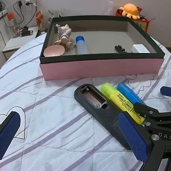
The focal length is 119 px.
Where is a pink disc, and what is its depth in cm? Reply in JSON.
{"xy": [53, 51], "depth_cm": 23.3}
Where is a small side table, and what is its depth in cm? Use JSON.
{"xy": [19, 42], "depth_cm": 96.5}
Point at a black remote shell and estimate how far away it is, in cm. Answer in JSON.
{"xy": [98, 105], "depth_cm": 19.0}
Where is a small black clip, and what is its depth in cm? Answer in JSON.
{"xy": [119, 48], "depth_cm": 28.5}
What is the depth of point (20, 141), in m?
0.161
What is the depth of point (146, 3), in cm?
93.6
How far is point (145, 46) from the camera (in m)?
0.272
